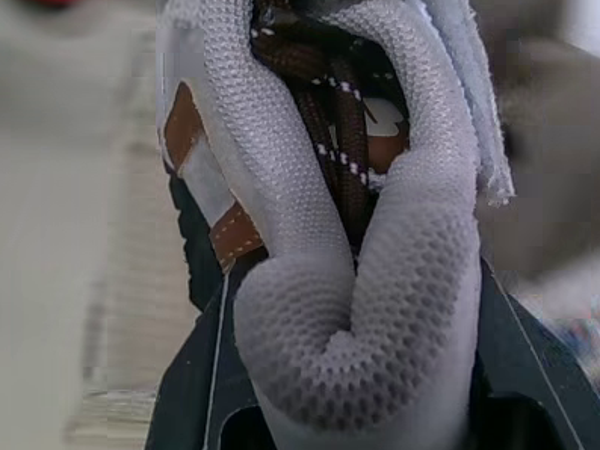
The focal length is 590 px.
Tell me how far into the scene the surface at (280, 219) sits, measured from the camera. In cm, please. 6.6 cm
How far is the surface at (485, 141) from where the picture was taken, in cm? 7.9 cm
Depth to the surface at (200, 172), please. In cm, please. 8.5 cm
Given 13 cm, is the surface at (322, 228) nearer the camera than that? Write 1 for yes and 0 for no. 1
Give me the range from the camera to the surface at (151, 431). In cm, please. 6.4 cm
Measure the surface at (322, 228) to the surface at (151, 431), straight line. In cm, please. 2.9 cm
